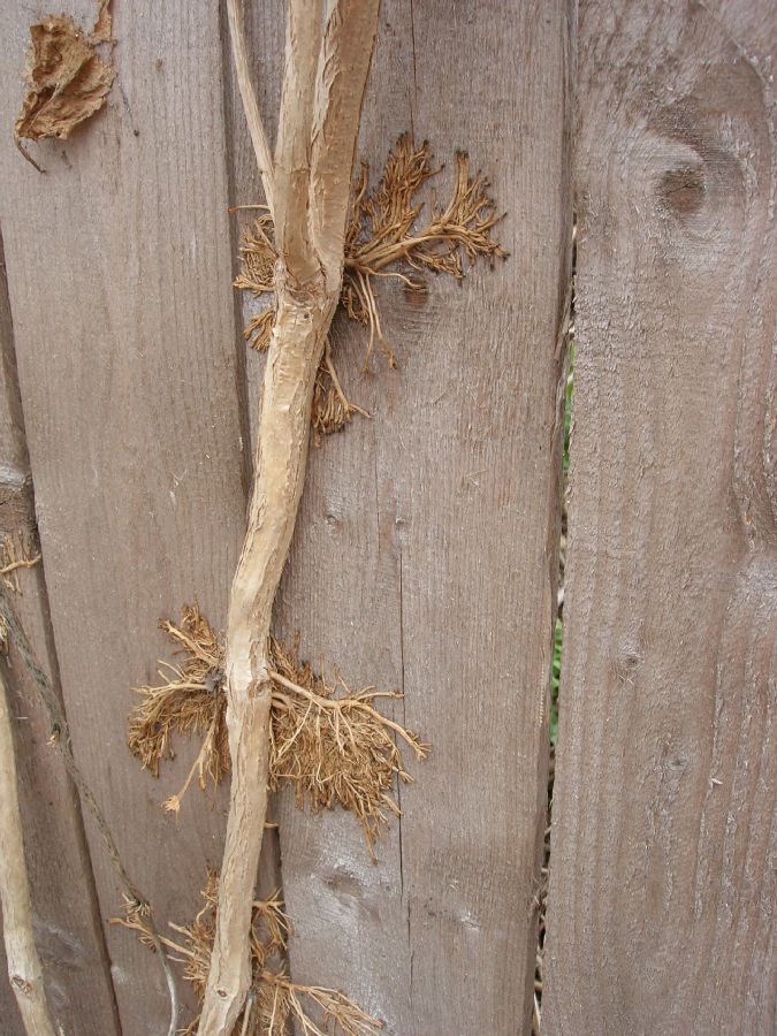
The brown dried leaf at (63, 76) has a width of 3.8 cm.
